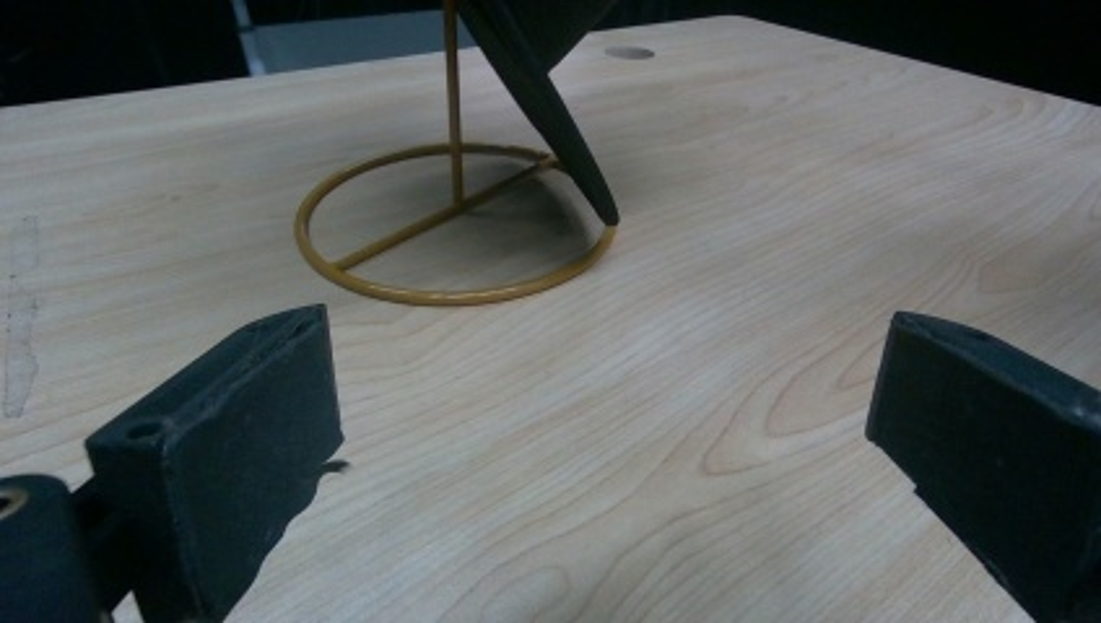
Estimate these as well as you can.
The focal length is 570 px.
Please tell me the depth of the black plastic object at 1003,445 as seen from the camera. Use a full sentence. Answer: In this image, the depth of the black plastic object at 1003,445 is roughly 7.8 centimetres.
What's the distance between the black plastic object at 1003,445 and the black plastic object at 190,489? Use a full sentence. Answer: The black plastic object at 190,489 lies at a distance from the black plastic object at 1003,445 of about 10.7 centimetres.
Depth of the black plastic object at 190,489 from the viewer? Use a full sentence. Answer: From the lens, the black plastic object at 190,489 is about 6.7 centimetres away.
